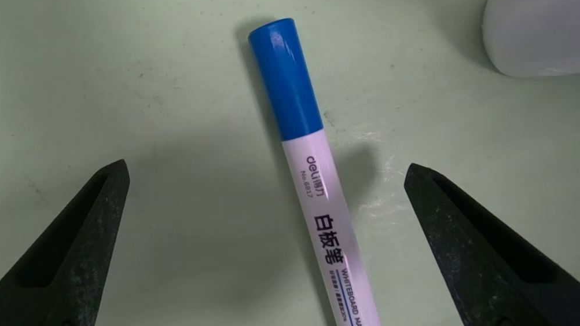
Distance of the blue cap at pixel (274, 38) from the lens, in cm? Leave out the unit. 12.0
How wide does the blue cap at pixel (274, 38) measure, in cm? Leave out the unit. 1.5
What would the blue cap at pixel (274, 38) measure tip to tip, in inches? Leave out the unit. 1.5
